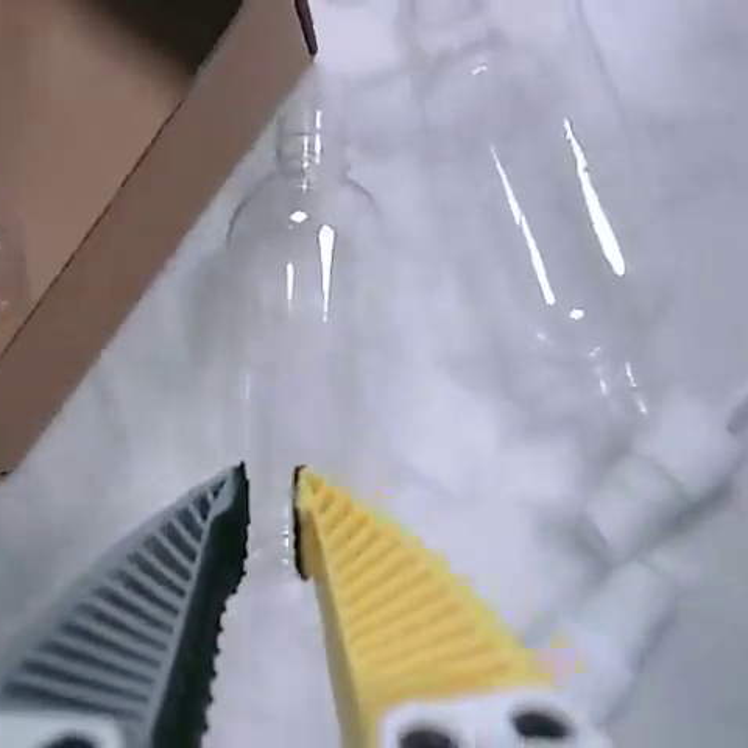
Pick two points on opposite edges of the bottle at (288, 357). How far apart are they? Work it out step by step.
Real size ≈ 13.7 cm
Edges: (263, 566), (320, 99)
Apparent size = √((320 − 263)² + (566 − 99)²) = 470 px
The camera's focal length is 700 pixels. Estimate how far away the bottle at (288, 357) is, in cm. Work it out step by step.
Distance = focal length × real size ÷ apparent size = 700 × 13.7 ÷ 470 = 20.4 cm
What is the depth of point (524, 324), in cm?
19.7
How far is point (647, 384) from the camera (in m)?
0.192
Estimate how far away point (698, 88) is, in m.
0.193
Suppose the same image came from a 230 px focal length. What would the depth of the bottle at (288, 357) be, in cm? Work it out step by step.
Distance = focal length × real size ÷ apparent size = 230 × 13.7 ÷ 470 = 6.7 cm
